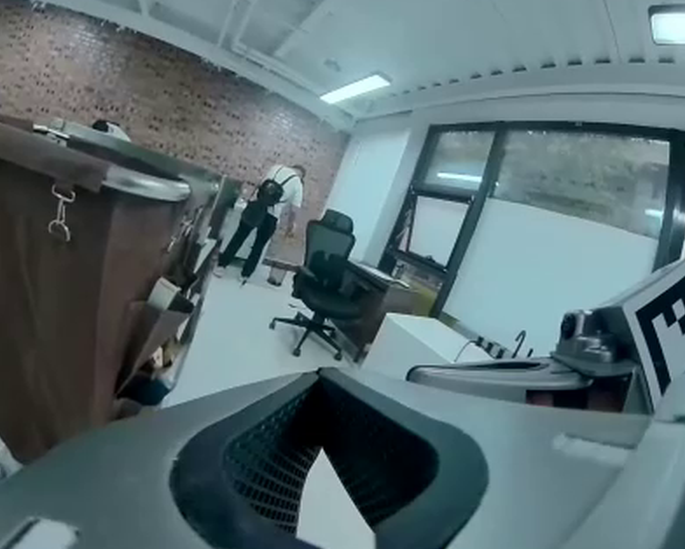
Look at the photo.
Operator: In this picture, how far from the camera is the surface at (376,345)?
A: 6.7 feet
B: 18.2 feet
C: 11.1 feet
D: 4.1 feet
Robot: A
Operator: Pick the farther one: the surface at (98,224) or the surface at (376,21).
A: the surface at (98,224)
B: the surface at (376,21)
Robot: B
Operator: Say the depth of the surface at (343,186).
A: 12.4 feet
B: 7.7 feet
Robot: A
Operator: Could you estimate how far the surface at (144,9) is from the camera?
A: 2.1 feet
B: 3.4 feet
C: 5.4 feet
Robot: C
Operator: Where along the depth axis is the surface at (165,111), counting from the camera?
A: 34.5 feet
B: 13.1 feet
C: 8.1 feet
D: 21.3 feet
Robot: C
Operator: What's the range from the camera to the surface at (367,285)?
A: 7.6 feet
B: 4.1 feet
C: 2.3 feet
D: 1.2 feet
Robot: A
